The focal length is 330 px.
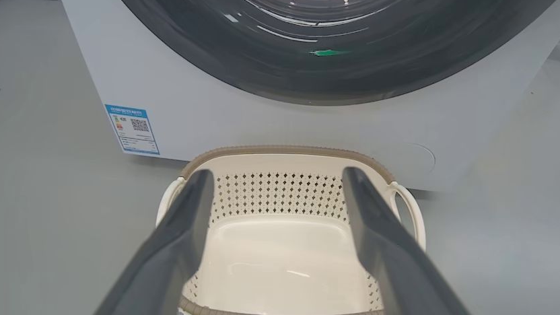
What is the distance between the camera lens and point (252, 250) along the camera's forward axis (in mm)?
504

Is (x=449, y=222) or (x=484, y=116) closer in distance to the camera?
(x=484, y=116)

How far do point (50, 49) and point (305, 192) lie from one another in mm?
773

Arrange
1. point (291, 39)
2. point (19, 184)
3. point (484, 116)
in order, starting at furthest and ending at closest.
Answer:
point (19, 184) > point (484, 116) > point (291, 39)

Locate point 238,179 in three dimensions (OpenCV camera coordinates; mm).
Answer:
(-59, 32, 475)

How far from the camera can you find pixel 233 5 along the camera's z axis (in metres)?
0.341

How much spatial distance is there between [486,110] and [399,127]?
0.113 m

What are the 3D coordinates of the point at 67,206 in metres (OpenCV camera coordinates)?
(-0.344, 0.081, 0.525)

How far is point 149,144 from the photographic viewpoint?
553mm

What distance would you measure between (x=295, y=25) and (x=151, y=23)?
0.154m

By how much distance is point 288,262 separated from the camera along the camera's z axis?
1.631 feet

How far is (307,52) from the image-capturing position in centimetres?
35.0

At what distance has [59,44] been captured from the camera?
824 millimetres

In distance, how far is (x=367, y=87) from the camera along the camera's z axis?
1.188ft

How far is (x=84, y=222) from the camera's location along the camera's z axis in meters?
0.510

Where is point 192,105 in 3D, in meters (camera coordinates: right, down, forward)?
(-0.126, -0.075, 0.473)

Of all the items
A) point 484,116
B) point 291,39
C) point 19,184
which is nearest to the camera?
point 291,39

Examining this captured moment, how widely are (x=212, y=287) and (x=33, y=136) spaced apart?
46.8cm

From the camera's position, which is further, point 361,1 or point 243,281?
point 243,281

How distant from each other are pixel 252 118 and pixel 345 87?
16.2 cm

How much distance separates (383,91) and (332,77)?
5.8 cm

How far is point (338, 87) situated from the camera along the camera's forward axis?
1.201ft
